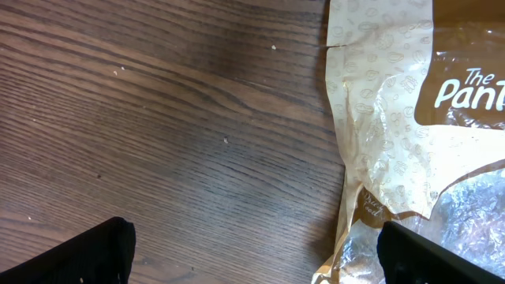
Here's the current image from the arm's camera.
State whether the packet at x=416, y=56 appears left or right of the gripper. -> right
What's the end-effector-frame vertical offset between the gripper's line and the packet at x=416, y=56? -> 57 mm up
